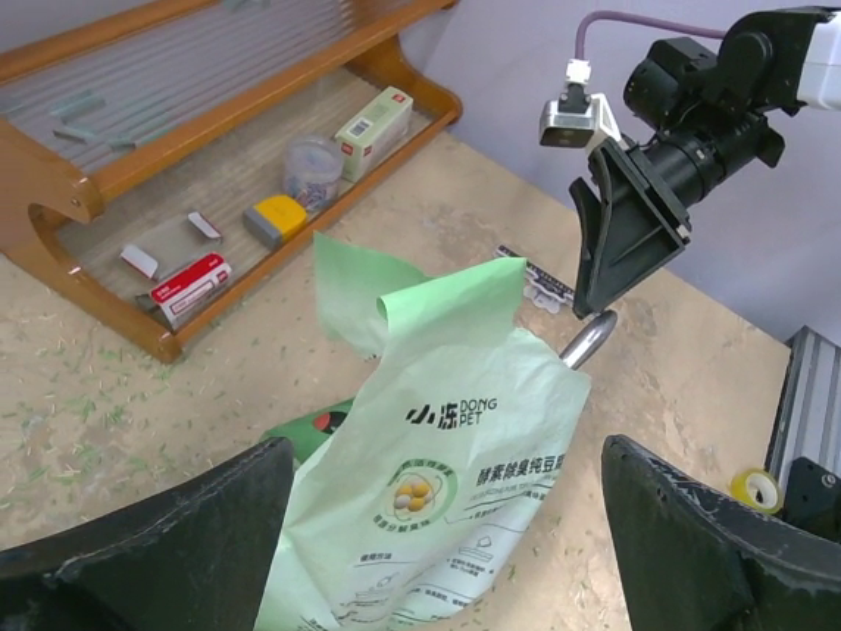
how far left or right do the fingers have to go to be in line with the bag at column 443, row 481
0.9 cm to the left.

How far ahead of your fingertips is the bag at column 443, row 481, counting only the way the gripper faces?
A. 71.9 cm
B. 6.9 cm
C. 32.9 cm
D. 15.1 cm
B

